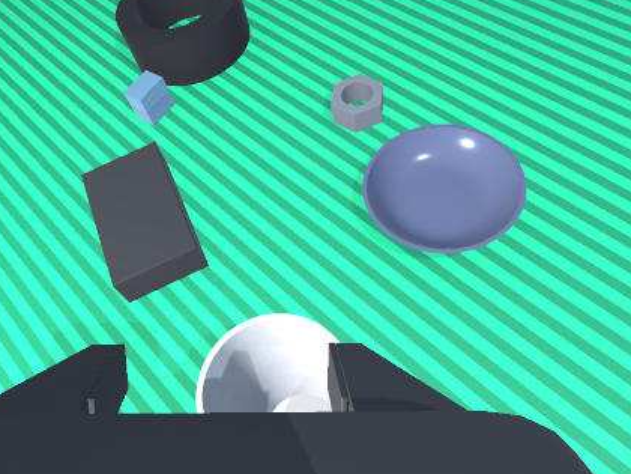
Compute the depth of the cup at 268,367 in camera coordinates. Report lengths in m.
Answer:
It's about 0.307 meters away.
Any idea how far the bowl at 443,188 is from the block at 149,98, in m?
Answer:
Just about 0.252 meters.
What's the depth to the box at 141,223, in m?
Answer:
0.394 meters from the camera.
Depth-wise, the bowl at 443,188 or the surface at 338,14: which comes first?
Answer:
It looks like the bowl at 443,188 is nearer.
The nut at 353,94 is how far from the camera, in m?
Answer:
Maybe 0.458 meters.
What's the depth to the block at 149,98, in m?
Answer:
I'd estimate 0.463 meters.
